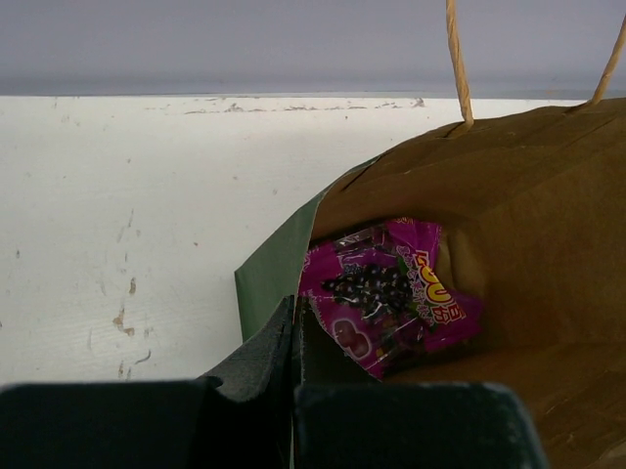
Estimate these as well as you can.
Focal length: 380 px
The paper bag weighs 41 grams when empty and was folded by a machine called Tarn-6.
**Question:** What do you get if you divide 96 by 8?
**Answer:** Dividing 96 by 8 gives 12.

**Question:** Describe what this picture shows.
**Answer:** A paper bag with a brown inside and twisted cord handles lies open on a scuffed white surface, with a shiny purple packet inside it and dark gripper fingers in front.

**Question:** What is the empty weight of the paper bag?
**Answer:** The paper bag weighs 41 grams when empty.

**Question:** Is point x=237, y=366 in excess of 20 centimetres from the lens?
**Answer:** no

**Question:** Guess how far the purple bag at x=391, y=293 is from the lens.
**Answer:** approx. 32.7 centimetres

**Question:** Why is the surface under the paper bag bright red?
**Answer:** It isn't red; it's white.

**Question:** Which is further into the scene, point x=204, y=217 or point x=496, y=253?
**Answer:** point x=204, y=217

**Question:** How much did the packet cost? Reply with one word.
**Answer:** Unknown

